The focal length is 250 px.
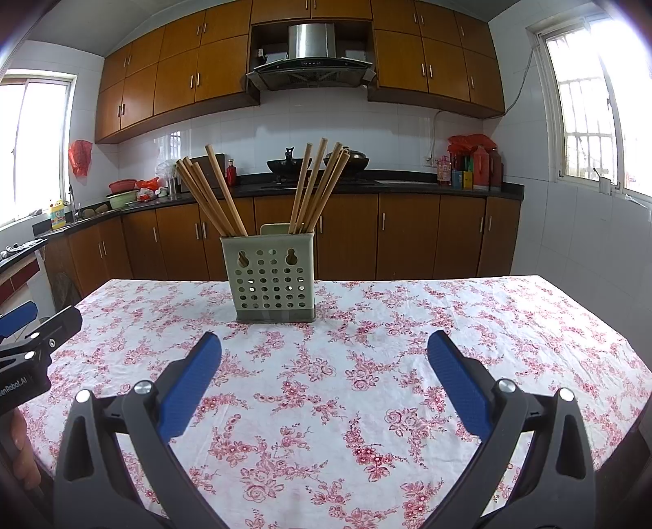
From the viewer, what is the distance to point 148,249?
1516 mm

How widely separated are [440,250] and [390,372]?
4.839 feet

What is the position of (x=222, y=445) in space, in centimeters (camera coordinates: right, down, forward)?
(-9.6, 16.9, 17.5)

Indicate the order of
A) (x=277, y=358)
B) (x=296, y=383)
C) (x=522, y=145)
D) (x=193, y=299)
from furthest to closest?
(x=522, y=145) → (x=193, y=299) → (x=277, y=358) → (x=296, y=383)

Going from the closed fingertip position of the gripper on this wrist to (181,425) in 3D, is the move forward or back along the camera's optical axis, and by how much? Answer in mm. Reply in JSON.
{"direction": "back", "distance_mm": 65}

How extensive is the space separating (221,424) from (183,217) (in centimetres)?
156.7

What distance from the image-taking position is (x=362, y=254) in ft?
5.14

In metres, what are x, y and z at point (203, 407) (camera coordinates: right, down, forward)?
(-0.132, 0.154, 0.216)

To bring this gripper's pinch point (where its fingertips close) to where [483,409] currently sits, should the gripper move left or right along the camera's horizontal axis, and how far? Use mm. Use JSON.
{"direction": "right", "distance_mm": 50}

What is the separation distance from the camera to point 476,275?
1623 mm

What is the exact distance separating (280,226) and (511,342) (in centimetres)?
40.6

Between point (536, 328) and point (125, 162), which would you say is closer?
point (536, 328)

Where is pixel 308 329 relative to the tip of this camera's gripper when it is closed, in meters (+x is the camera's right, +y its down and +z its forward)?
(-0.026, 0.059, 0.235)

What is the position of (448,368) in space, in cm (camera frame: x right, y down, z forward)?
(5.1, 4.3, 8.8)

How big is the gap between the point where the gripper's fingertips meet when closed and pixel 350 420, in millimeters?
145

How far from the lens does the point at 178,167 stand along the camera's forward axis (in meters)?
0.26

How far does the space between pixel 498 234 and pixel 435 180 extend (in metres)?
0.72

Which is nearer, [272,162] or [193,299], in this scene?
[193,299]

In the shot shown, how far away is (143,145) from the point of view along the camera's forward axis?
1750 millimetres

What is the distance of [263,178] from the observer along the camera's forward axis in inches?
74.50

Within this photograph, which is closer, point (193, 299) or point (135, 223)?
point (193, 299)

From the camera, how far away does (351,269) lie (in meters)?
1.60

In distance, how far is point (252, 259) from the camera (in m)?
0.34

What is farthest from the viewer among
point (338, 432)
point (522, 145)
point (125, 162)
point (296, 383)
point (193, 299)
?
point (125, 162)

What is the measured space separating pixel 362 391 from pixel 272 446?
11.4 cm

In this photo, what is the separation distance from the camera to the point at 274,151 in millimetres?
1836

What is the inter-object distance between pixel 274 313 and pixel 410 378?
219 millimetres
